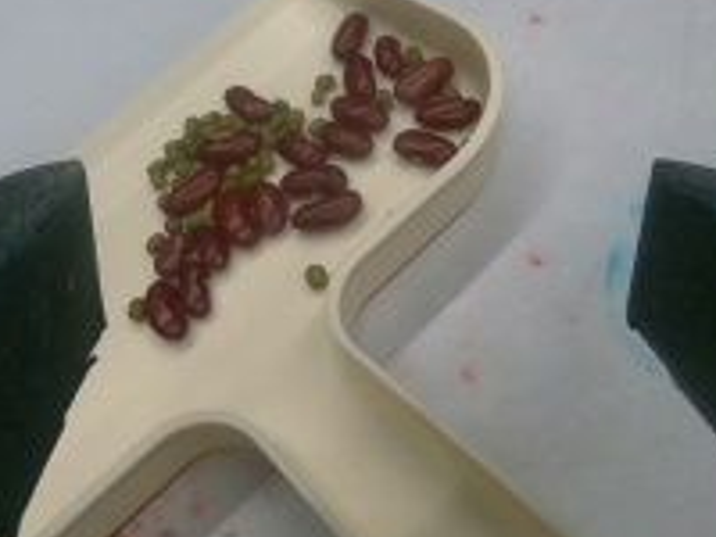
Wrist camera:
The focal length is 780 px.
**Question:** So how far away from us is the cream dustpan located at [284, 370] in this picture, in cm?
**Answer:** 16.2 cm

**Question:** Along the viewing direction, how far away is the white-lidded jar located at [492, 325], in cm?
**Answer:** not in this picture

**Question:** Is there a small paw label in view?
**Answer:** no

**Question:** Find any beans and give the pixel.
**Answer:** [291, 162]

